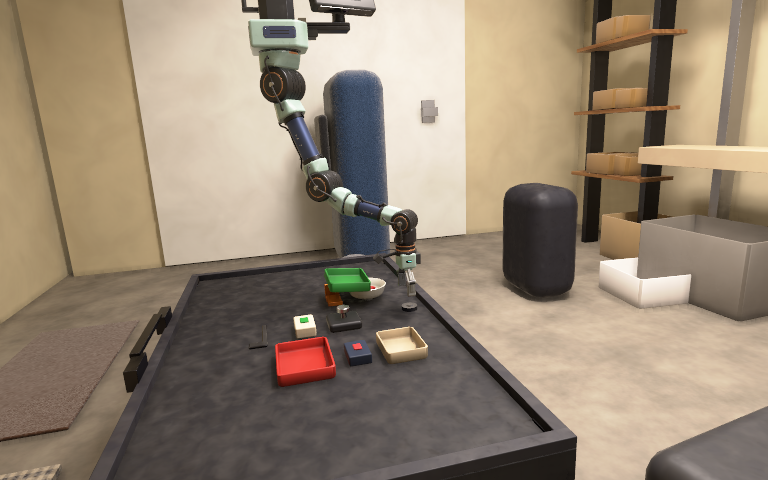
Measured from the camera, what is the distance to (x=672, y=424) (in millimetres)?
1498

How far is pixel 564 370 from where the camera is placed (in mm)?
1852

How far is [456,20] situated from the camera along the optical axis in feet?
12.28

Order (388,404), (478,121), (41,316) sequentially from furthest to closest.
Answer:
1. (478,121)
2. (41,316)
3. (388,404)

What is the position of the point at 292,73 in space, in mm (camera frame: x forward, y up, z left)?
(1514, 541, 297)

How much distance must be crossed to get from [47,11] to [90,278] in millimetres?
1838

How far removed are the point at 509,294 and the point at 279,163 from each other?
2.02 metres

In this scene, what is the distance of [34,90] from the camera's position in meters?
3.31

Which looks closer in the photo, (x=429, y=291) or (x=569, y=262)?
(x=569, y=262)

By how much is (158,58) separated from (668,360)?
354.8cm

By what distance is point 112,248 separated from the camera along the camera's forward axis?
351.9 centimetres

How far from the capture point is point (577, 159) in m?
4.34

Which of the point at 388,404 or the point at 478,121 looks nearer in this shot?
the point at 388,404

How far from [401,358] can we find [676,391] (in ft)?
3.75

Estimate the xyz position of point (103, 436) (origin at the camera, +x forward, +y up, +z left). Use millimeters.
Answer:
(1577, -665, 949)

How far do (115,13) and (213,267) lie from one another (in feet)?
6.18

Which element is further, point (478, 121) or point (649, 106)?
point (478, 121)

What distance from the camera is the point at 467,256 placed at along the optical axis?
11.571ft

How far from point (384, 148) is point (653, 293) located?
1.79 metres

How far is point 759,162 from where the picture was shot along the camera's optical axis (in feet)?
7.27

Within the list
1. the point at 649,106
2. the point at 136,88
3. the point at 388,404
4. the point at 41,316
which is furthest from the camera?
the point at 136,88

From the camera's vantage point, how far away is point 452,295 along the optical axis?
2731 mm

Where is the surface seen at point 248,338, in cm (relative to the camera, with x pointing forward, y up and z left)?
(138.6, -29.3, 40.3)
